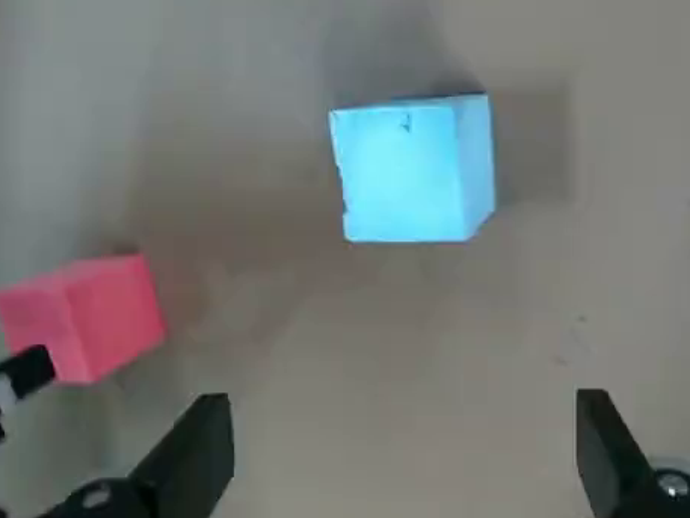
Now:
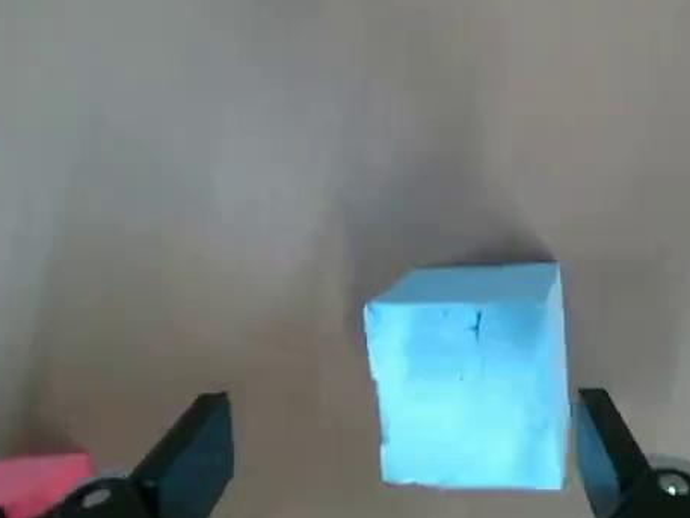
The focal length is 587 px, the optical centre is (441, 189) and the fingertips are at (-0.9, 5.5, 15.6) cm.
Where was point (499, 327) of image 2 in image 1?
[425, 126]
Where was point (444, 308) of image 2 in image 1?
[385, 112]
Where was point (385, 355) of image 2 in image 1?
[345, 148]
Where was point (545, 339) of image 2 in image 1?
[462, 137]
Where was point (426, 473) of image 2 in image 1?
[376, 232]
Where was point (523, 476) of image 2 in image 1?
[442, 233]
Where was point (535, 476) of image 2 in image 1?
[450, 232]
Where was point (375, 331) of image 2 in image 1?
[337, 130]
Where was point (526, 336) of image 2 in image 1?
[444, 132]
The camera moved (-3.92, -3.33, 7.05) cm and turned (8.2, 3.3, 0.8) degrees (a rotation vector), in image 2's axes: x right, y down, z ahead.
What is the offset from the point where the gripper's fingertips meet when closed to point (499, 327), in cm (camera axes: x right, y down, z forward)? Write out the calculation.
In image 1: (425, 126)
Lens distortion: small
With the camera's turn undone = (425, 126) rotated by (-8.2, -3.3, -0.8) degrees = (391, 211)
Disparity in y = 211 - 327 = -116 px
Pixels from centre = 211 - 189 = 22 px
Depth = (focal length * move down - pixels from centre * move ahead) / disparity = (587 * (-3.33) - 22 * 7.05) / (-116) = (-1954.71 - 155.1) / (-116) = -2109.81 / (-116) = 18.2 cm
Right of the camera = (x - centre x) * depth / focal length = (499 - 441) * 18.2 / 587 = 1.8 cm
Down from the camera = (y - centre y) * depth / focal length = (327 - 189) * 18.2 / 587 = 4.3 cm
From the fingertips = (right, down, depth) - fingertips = (1.8, 4.3, 18.2) - (-0.9, 5.5, 15.6) = (2.7, -1.2, 2.6) cm
Between the fingers? no
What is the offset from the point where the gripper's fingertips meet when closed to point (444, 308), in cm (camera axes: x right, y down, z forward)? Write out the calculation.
In image 1: (385, 112)
Lens distortion: small
With the camera's turn undone = (385, 112) rotated by (-8.2, -3.3, -0.8) degrees = (351, 197)
Disparity in y = 197 - 308 = -111 px
Pixels from centre = 197 - 189 = 8 px
Depth = (focal length * move down - pixels from centre * move ahead) / disparity = (587 * (-3.33) - 8 * 7.05) / (-111) = (-1954.71 - 56.4) / (-111) = -2011.11 / (-111) = 18.1 cm
Right of the camera = (x - centre x) * depth / focal length = (444 - 441) * 18.1 / 587 = 0.1 cm
Down from the camera = (y - centre y) * depth / focal length = (308 - 189) * 18.1 / 587 = 3.7 cm
From the fingertips = (right, down, depth) - fingertips = (0.1, 3.7, 18.1) - (-0.9, 5.5, 15.6) = (1.0, -1.8, 2.5) cm
Between the fingers? no
